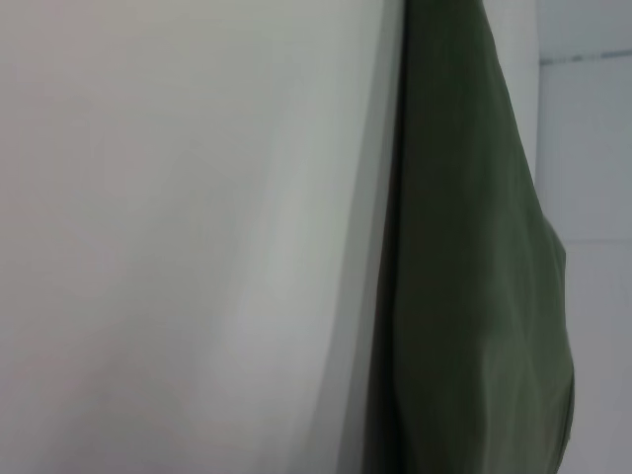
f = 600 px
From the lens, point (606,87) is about 1088mm away.
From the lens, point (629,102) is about 1056mm away.
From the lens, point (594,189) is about 1007mm away.
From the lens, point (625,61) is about 1096mm away.
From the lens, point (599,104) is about 1078mm away.
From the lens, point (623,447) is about 813mm away.
